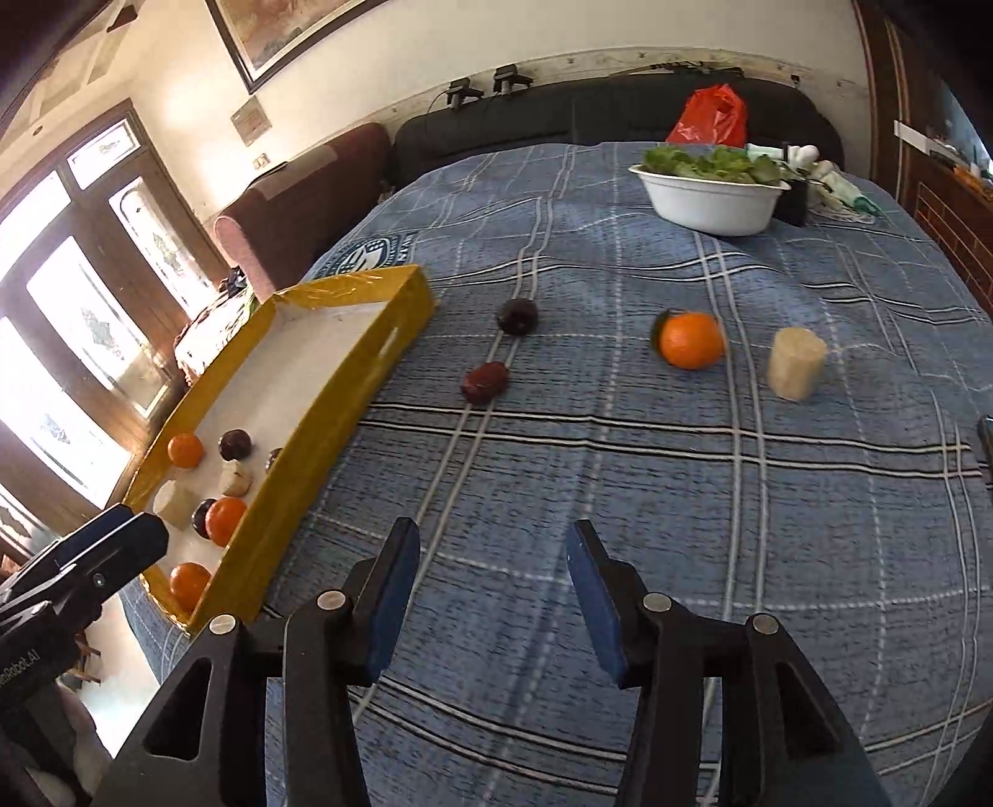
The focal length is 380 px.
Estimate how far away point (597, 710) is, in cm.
11.4
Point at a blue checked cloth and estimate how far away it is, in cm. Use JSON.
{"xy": [491, 671], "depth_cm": 13.6}
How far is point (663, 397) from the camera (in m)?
0.194
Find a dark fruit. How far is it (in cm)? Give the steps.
Location: (484, 382)
Edges: (465, 397), (506, 368)
Size in the image = sqrt((506 - 465)**2 + (397 - 368)**2) = 50 px
True size ~ 3.0 cm
Distance = focal length * true size / size in the image = 380 * 3.0 / 50 = 22.8 cm
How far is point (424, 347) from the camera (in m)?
0.284
